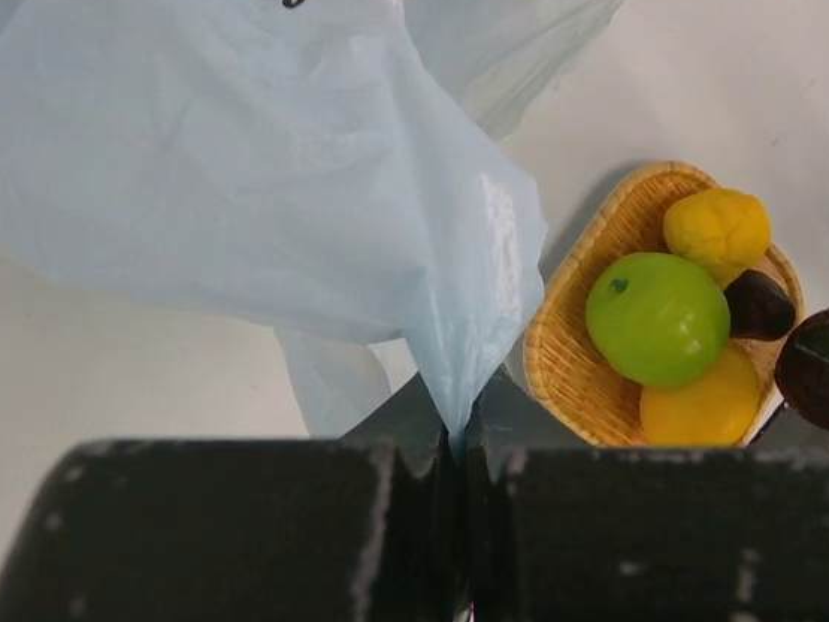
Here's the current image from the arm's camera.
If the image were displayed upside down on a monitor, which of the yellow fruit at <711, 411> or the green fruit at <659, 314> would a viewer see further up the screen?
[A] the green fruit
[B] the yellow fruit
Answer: B
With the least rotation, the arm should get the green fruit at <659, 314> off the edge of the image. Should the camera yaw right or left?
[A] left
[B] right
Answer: A
